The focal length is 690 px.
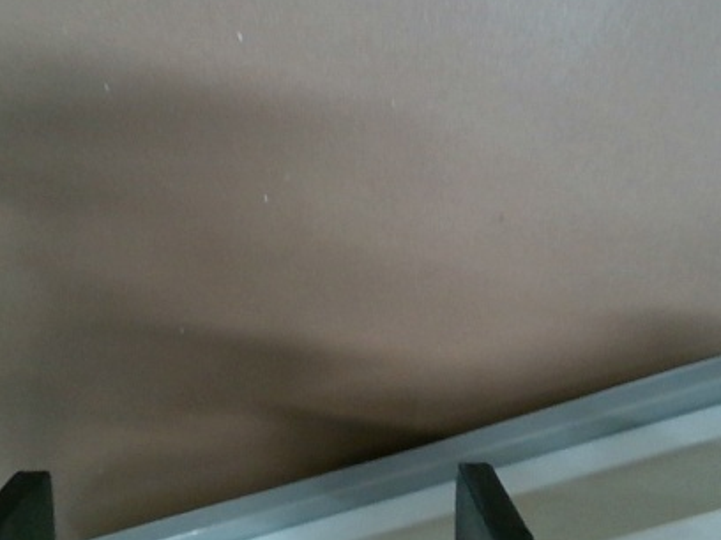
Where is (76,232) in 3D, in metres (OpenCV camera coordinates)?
(-0.083, -0.011, 0.194)

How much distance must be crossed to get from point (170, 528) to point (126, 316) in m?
0.070

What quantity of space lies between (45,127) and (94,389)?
8.4cm

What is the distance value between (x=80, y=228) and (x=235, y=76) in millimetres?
64

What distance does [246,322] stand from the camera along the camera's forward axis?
20.8 cm

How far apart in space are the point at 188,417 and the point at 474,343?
0.094 metres

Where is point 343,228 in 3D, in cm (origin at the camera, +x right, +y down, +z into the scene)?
(-0.5, -1.2, 19.9)

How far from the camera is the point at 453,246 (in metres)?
0.204

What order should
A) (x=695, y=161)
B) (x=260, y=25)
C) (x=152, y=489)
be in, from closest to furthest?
(x=260, y=25) < (x=695, y=161) < (x=152, y=489)

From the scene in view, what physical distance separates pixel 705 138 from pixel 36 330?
204 millimetres

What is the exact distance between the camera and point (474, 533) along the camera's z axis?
0.138 metres

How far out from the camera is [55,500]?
0.228m

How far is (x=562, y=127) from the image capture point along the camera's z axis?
19.3cm

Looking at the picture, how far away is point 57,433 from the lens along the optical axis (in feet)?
0.719

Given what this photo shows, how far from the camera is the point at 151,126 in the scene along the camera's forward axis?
18.4cm

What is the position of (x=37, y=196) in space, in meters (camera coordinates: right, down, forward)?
(-0.093, -0.021, 0.189)

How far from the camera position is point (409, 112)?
188mm

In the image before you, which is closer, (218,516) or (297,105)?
(297,105)

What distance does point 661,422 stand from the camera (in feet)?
0.678

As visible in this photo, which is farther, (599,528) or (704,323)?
(704,323)

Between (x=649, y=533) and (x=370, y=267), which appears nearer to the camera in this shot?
(x=649, y=533)

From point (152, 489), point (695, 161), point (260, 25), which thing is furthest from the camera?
point (152, 489)

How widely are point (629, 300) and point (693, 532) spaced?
0.066 m
